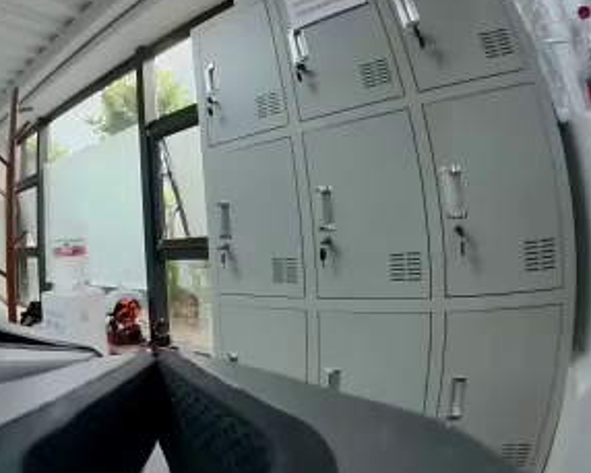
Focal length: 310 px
Operator: Find the depth of point 63,279. (in feet) Reply in plain English.
Robot: Depth: 4.7ft.
Operator: Looking at this photo, would you say point 176,317 is nearer to the camera than point 246,155? Yes or no?
Robot: No.
Operator: I'd like the distance from the camera to point 263,108. (in feet) Reply in plain English.
Robot: 2.8ft, roughly.
Operator: Estimate the real-world distance between point 118,124 and point 176,317. (in feet) Reply in plain English.
Robot: I'd say 5.2ft.
Operator: Measure point 63,279 to point 246,155, straight line. (in feet) Reply in plain English.
Robot: I'd say 4.5ft.
Operator: ok so point 344,197 and point 162,184, which one is further away from the camera in this shot
Reply in plain English.
Robot: That would be point 162,184.
Operator: the depth at point 118,124? (in feet) Reply in plain English.
Robot: Point 118,124 sits about 6.9ft away.
